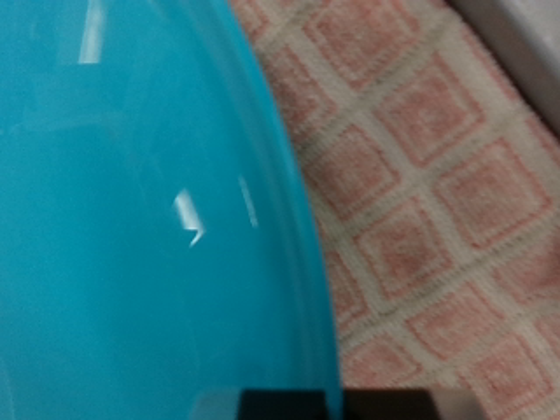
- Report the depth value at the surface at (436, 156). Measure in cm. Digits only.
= 11.2
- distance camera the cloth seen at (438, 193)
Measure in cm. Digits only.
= 11.4
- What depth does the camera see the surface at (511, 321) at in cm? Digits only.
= 12.1
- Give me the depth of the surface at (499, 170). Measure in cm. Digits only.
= 10.7
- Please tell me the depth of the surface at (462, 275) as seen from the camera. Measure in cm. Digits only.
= 11.6
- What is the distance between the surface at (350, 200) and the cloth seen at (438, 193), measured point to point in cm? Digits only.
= 2.0
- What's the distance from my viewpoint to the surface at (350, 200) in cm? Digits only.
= 12.3
